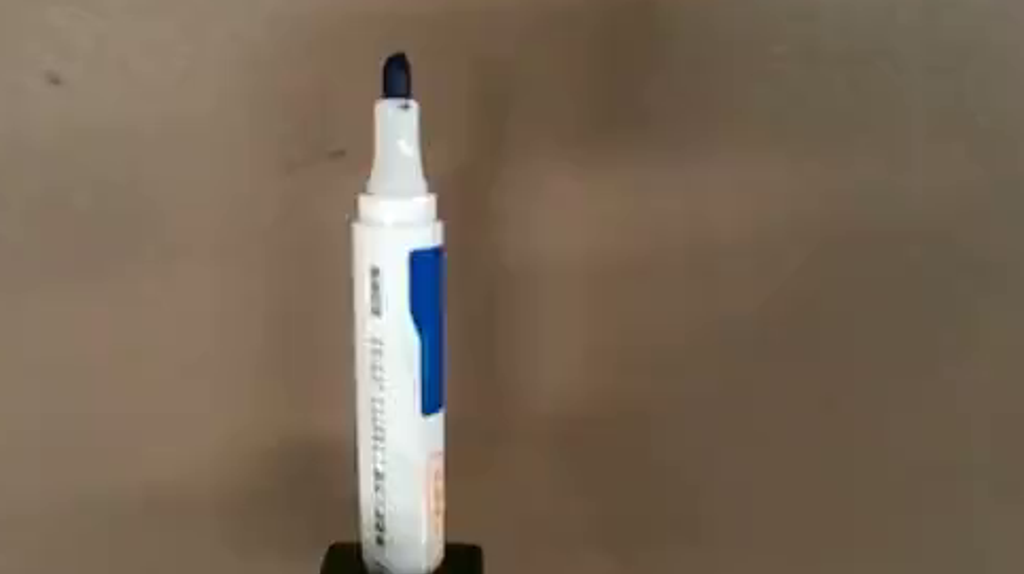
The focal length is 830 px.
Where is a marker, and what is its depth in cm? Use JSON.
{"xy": [397, 227], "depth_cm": 12.4}
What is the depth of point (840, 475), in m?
0.181
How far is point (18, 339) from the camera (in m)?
0.169
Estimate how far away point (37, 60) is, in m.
0.154
